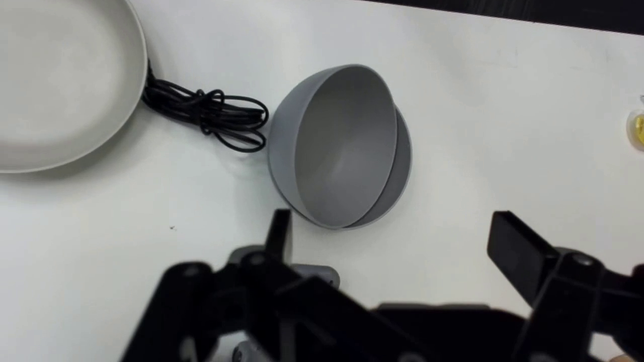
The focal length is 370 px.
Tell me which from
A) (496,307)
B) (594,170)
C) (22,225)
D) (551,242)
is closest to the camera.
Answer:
(22,225)

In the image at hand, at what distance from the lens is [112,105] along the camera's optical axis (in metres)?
0.382

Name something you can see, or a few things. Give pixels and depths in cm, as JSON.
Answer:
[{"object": "white tabletop", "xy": [504, 125], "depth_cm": 55.9}]

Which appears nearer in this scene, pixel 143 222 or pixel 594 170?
pixel 143 222

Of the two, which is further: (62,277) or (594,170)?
(594,170)

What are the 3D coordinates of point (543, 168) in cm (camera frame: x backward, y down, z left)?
(-57.8, -2.2, -34.4)

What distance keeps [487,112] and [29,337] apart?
61.7cm

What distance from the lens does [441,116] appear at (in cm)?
52.4

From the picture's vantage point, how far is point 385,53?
0.500 metres

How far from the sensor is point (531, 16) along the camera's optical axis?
1.593 m

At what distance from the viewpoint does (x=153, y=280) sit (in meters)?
0.395

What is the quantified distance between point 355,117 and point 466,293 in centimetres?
29.5

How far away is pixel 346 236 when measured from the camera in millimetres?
469

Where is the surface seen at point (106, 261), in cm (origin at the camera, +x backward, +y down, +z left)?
(-38.2, 8.2, 22.4)

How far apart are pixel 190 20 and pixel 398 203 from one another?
33.9 centimetres

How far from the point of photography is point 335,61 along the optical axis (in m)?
0.477

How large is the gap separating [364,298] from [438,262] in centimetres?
12.0

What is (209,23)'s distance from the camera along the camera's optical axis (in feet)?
1.415
